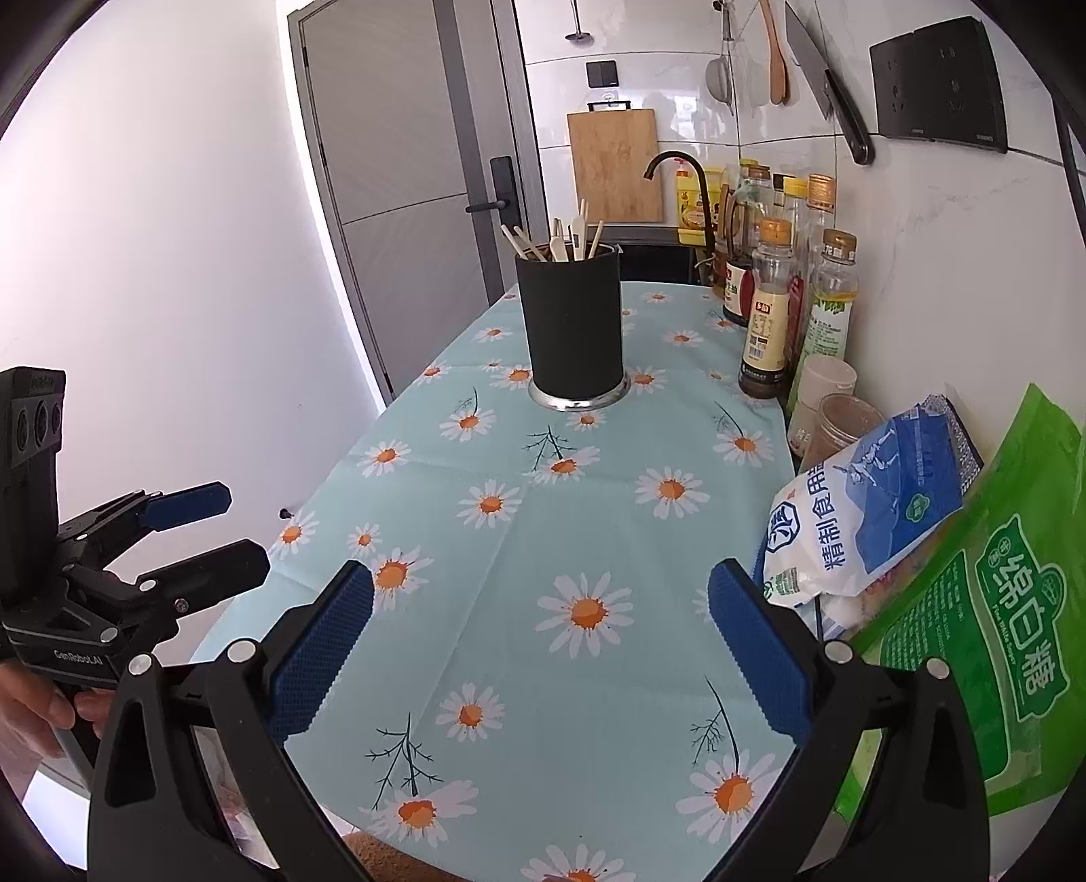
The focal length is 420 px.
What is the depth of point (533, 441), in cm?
41.7
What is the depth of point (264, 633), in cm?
26.6
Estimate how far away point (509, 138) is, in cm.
103.5
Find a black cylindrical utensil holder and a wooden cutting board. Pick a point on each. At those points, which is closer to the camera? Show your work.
Black cylindrical utensil holder: pixel (571, 301), depth ≈ 37.9 cm
Wooden cutting board: pixel (612, 145), depth ≈ 94.6 cm
Depths: 37.9 < 94.6
Closer: black cylindrical utensil holder
